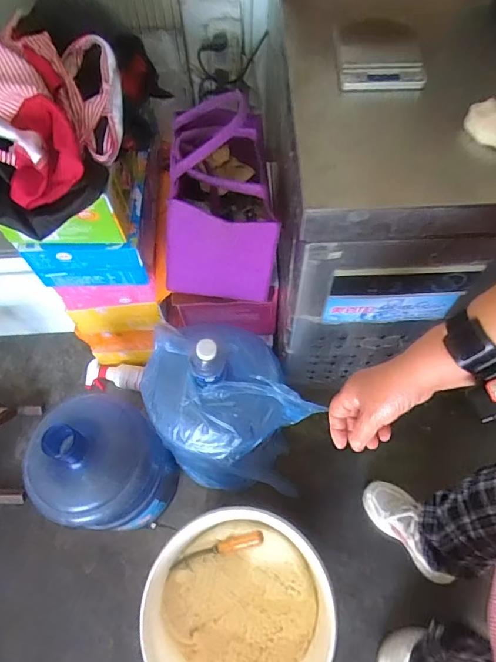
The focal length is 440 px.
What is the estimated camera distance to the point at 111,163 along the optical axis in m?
0.628

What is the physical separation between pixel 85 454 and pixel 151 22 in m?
0.925

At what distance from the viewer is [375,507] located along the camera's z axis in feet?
3.394

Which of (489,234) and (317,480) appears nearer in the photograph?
(489,234)

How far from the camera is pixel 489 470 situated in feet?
2.214

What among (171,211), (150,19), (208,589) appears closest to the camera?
(171,211)

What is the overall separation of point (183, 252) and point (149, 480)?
43.3 cm

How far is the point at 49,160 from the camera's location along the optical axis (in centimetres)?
57.0

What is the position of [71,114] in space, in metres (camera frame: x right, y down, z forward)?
(-0.245, -0.299, 0.610)

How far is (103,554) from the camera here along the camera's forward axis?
1036 mm

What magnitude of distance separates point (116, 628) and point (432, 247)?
3.292 feet

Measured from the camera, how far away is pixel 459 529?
2.532ft

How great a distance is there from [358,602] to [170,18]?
1.366 meters

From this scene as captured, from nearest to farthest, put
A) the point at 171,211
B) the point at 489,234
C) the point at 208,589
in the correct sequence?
1. the point at 489,234
2. the point at 171,211
3. the point at 208,589

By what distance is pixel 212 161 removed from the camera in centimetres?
87.2

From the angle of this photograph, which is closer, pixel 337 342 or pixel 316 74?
pixel 316 74

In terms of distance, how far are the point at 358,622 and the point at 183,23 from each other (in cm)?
140.3

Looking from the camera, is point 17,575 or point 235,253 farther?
point 17,575

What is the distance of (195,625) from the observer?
797mm

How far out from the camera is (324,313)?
690 mm

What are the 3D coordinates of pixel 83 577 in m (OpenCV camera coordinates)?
(-0.380, 0.567, 1.014)

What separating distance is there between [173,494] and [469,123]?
3.181 feet

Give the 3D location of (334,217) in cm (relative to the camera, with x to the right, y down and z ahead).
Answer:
(9.4, -12.3, 47.6)
